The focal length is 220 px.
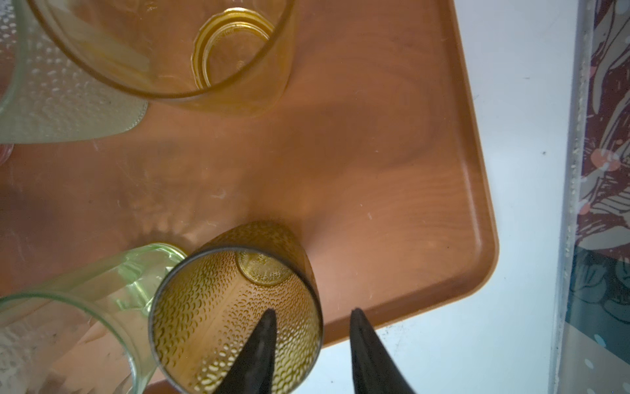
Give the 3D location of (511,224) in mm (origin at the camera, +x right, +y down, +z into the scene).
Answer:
(161, 24, 181)

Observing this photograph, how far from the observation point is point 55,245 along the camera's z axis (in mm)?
164

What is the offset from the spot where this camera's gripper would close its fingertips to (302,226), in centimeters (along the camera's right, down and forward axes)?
(-0.8, -2.7, 7.6)

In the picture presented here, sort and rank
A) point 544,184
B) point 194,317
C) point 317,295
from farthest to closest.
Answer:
point 544,184
point 194,317
point 317,295

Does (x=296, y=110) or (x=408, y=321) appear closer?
(x=296, y=110)

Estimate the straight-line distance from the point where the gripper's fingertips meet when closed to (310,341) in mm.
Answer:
14

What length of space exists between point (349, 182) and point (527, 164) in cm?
14.3

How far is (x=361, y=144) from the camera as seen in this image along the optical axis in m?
0.163

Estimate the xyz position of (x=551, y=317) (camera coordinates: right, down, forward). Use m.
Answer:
(0.210, 0.102, 0.195)

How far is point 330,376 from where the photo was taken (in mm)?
194

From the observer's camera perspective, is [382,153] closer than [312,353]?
No

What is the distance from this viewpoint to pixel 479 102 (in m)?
0.165

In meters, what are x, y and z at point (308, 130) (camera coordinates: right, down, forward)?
(-0.004, -0.042, 0.160)

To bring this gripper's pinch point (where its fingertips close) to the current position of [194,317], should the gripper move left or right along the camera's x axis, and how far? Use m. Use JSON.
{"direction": "left", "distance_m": 0.061}

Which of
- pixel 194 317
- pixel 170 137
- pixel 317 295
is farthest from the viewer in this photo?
pixel 170 137

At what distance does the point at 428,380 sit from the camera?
19.9 cm

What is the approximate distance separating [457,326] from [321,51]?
0.237 meters

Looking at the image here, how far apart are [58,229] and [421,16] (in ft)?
0.975

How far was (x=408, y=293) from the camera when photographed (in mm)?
183

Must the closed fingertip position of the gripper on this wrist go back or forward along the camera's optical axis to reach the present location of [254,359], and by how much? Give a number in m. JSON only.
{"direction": "back", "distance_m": 0.027}

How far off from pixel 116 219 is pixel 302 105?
0.518 feet

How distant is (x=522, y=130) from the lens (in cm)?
17.0

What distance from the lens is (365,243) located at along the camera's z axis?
174 mm

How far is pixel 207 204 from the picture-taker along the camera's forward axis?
0.165m

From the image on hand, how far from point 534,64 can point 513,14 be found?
1.46 inches

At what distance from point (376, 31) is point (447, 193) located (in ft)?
0.400

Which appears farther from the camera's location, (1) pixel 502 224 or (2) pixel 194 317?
(1) pixel 502 224
